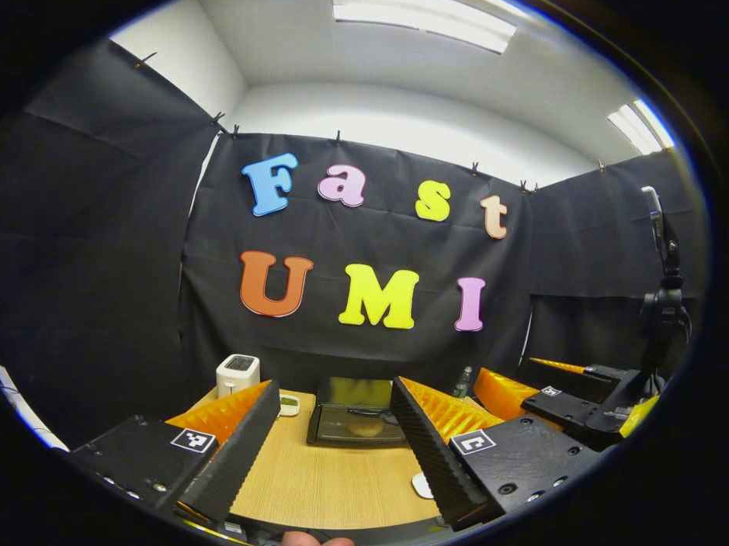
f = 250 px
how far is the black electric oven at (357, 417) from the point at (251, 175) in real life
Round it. Around 1.14m.
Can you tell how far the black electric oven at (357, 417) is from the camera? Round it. Around 0.53m.
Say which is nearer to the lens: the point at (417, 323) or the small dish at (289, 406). The small dish at (289, 406).
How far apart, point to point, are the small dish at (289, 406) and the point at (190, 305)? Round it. Around 0.62m.
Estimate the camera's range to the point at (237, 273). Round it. Around 0.93m.
